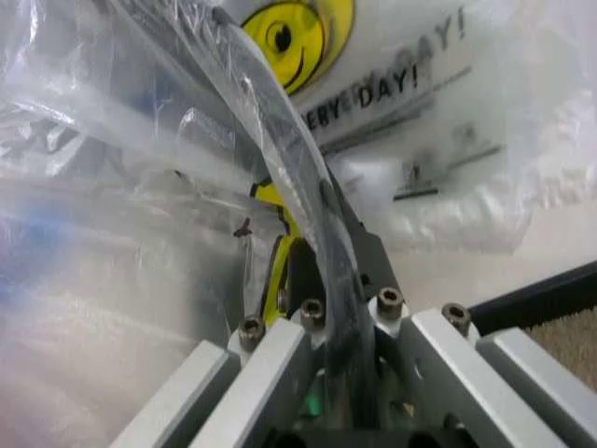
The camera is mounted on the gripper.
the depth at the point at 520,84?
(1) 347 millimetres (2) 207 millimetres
2
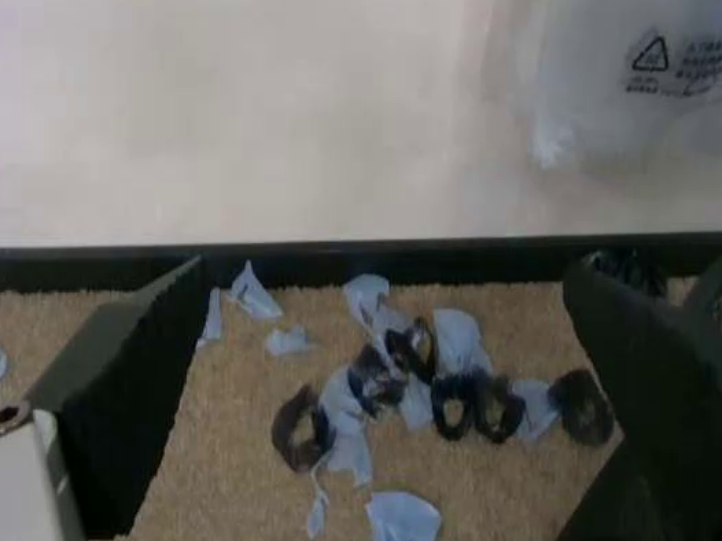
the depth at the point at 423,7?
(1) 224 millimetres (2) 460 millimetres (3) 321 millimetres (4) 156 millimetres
3
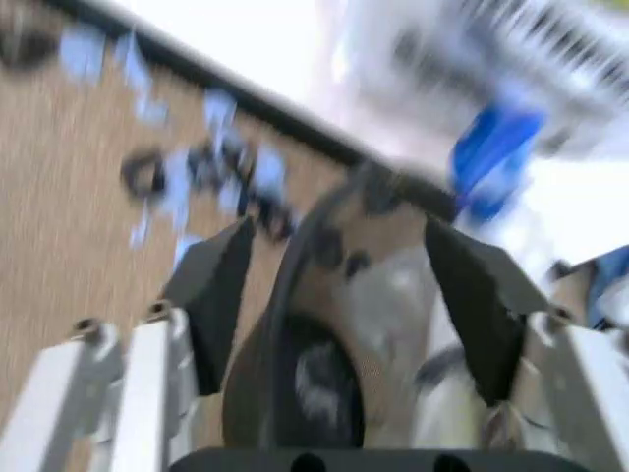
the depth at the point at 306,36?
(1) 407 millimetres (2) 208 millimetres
1
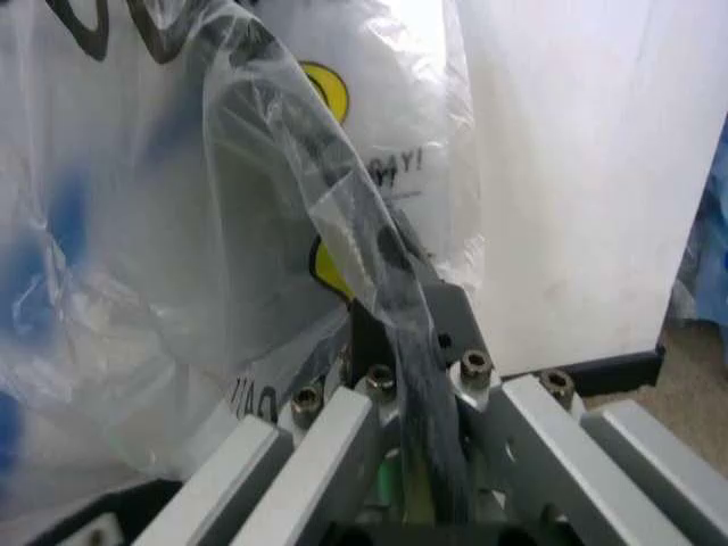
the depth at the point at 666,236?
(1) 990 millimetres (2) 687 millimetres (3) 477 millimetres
3
